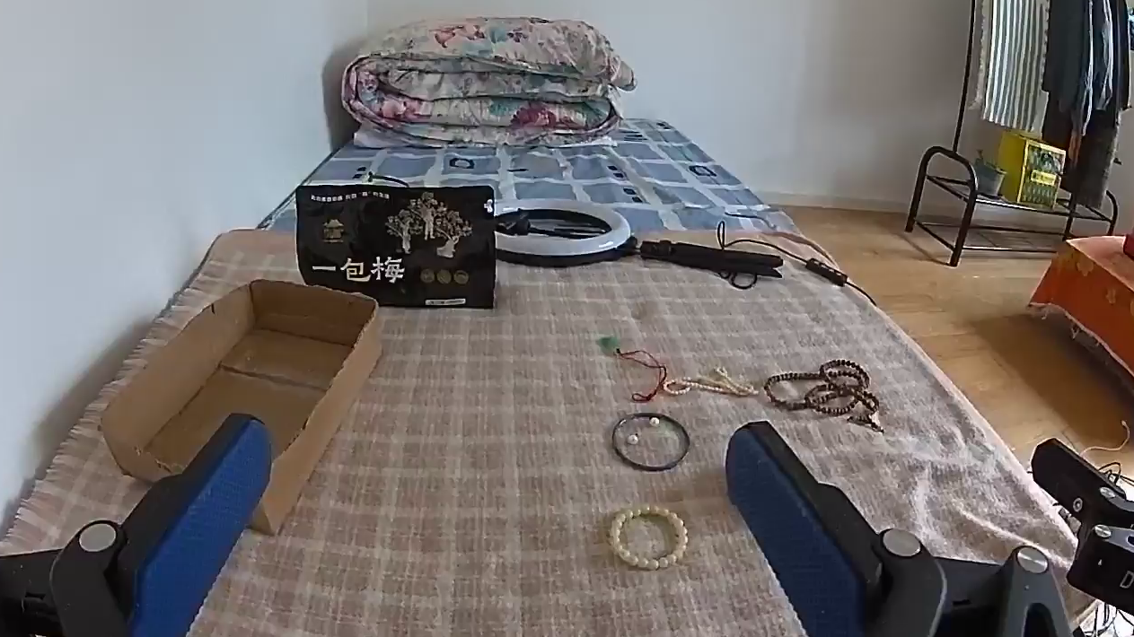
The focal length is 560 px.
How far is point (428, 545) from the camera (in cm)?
36.2
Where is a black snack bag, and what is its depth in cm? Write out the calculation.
Location: (398, 247)
Endpoints: (296, 242), (495, 245)
Apparent span = sqrt((495 - 296)^2 + (245 - 242)^2) = 199 px
True span ≈ 23.9 cm
Depth = focal length * true span / apparent span = 560 * 23.9 / 199 = 67.3 cm
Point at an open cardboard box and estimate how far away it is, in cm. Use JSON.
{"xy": [250, 395], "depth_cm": 48.9}
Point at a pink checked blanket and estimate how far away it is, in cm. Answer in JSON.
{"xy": [456, 561], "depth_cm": 34.9}
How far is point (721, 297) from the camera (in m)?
0.685
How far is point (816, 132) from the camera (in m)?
1.876
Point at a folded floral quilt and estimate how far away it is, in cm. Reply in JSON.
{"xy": [487, 81], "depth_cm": 136.0}
